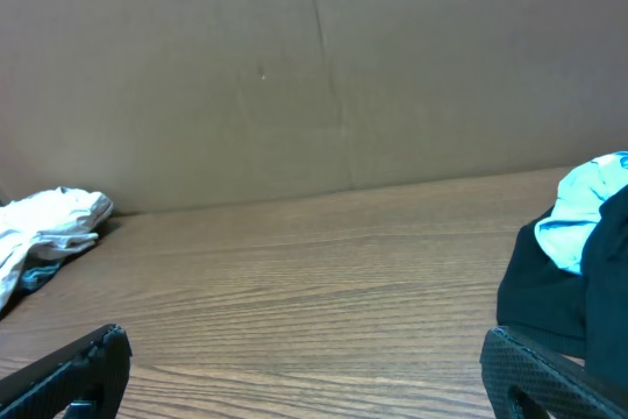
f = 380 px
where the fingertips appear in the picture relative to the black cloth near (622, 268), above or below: below
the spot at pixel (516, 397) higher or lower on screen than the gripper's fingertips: lower
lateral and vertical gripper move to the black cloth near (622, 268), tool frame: right: 26.5 centimeters, then down: 10.4 centimeters
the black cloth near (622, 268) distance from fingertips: 34.4 centimeters
